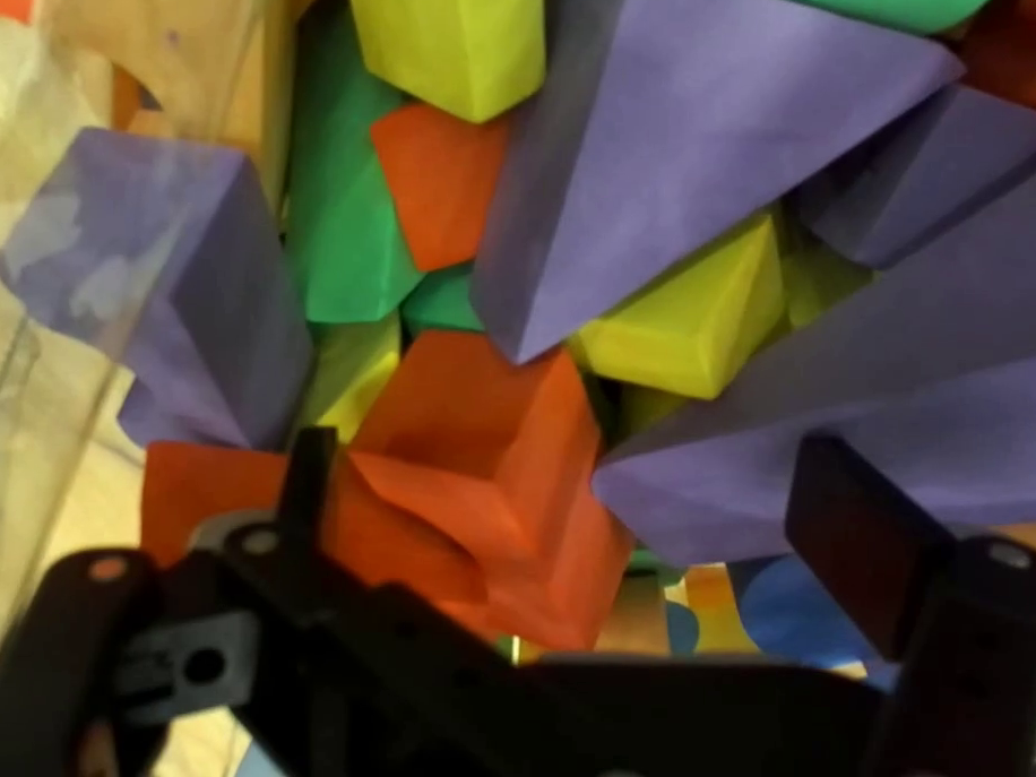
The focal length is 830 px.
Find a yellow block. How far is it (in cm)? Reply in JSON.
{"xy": [446, 15], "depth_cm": 14.6}
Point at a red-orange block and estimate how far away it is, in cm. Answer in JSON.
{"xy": [441, 153], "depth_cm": 17.3}
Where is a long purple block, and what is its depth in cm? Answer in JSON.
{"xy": [964, 368], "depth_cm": 13.6}
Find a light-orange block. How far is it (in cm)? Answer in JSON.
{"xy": [476, 441], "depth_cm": 15.9}
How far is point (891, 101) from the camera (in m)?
0.151
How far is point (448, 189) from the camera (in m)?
0.176
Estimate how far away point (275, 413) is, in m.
0.181
